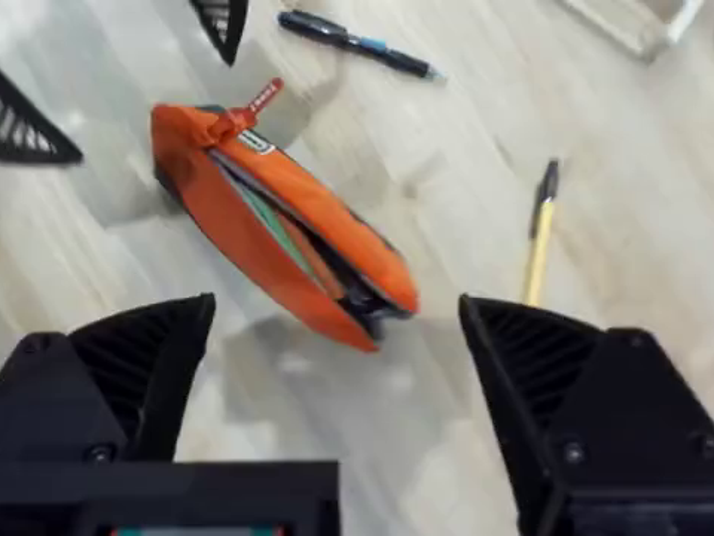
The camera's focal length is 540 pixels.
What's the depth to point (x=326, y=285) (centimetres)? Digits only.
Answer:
40.5
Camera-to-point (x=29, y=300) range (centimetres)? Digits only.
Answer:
41.6
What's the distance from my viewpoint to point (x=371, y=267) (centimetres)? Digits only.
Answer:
37.2
